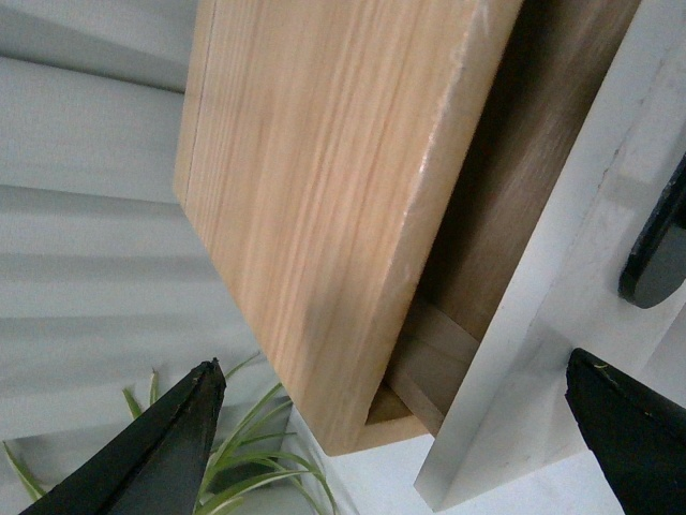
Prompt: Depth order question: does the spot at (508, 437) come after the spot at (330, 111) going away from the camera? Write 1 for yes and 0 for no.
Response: 0

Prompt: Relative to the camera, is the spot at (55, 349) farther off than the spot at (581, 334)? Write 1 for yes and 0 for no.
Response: 1

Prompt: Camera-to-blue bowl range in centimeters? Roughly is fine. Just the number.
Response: not in frame

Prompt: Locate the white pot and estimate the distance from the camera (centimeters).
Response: can't see any white pot

